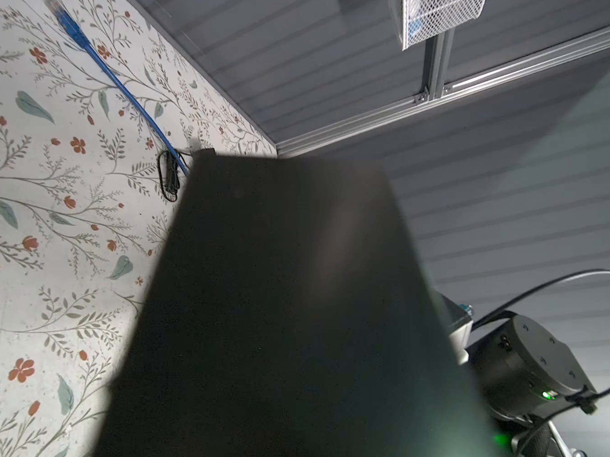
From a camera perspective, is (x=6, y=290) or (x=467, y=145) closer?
(x=6, y=290)

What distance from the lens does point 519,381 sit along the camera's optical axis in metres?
0.23

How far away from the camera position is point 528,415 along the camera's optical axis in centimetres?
26.4

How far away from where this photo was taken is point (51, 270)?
0.814 ft

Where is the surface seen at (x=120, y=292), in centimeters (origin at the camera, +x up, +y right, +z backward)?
(-6.4, -19.8, -30.9)

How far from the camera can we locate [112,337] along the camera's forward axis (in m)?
0.29

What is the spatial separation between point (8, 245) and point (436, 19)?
567 mm

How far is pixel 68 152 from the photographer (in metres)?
0.29

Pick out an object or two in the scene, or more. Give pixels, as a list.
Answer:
- switch [294, 319]
- blue cable [109, 74]

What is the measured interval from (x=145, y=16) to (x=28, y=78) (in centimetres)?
25.6

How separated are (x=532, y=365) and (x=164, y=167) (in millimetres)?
441

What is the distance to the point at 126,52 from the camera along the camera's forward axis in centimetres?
39.4

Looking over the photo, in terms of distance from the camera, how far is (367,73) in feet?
2.44

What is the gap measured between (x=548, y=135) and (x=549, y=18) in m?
0.23

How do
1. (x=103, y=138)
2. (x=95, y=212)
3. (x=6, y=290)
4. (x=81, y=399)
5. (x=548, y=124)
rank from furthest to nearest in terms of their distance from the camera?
(x=548, y=124)
(x=103, y=138)
(x=95, y=212)
(x=81, y=399)
(x=6, y=290)

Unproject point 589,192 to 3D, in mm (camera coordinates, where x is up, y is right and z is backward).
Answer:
(74, 637, -745)

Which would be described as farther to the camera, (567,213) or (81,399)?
(567,213)

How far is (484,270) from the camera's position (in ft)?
2.57
